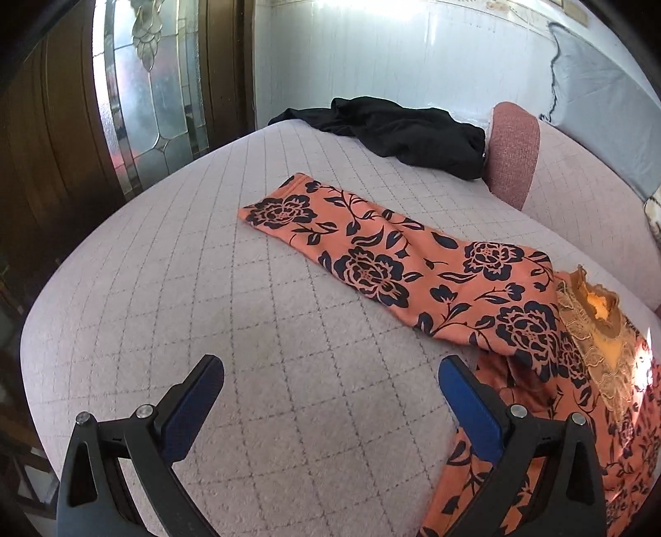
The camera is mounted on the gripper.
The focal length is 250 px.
What's the straight distance from the surface at (274, 438) over to the surface at (400, 492)? ~8.6 cm
Report the depth value at the surface at (317, 212). ~28.1 cm
Tell me the distance from the viewpoint to the surface at (367, 168). ~38.5 cm
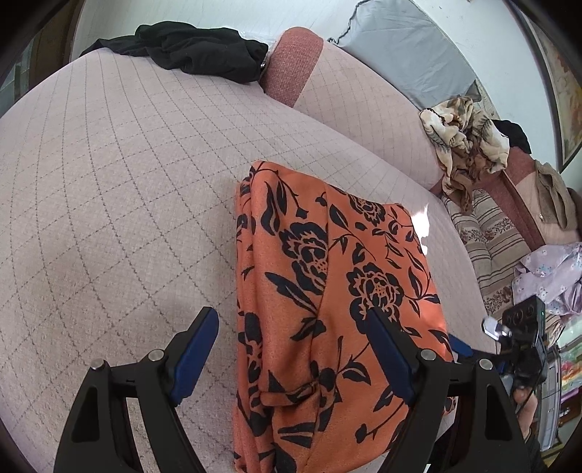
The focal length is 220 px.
What's the straight distance from the surface at (307, 366) over to the surface at (301, 320)? ~2.7 cm
Report the depth value at the surface at (334, 369). ~11.1 cm
Tell me the distance from the viewpoint to the surface at (307, 366). ~11.0 cm
